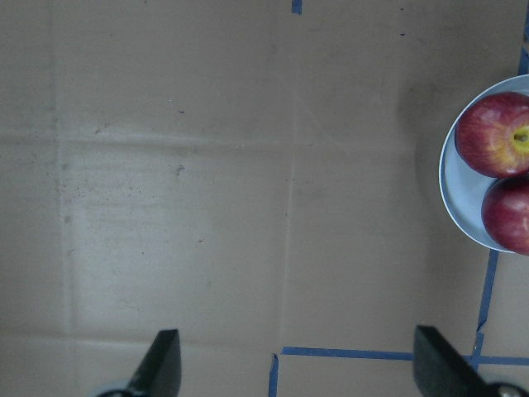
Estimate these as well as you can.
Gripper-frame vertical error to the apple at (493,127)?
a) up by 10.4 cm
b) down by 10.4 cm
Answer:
a
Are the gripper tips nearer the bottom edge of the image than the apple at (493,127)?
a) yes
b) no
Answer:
a
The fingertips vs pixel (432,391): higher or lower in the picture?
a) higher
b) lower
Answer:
a
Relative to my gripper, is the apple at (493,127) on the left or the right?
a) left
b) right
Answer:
b
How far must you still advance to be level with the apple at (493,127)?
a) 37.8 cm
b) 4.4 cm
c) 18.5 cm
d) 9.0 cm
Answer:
c
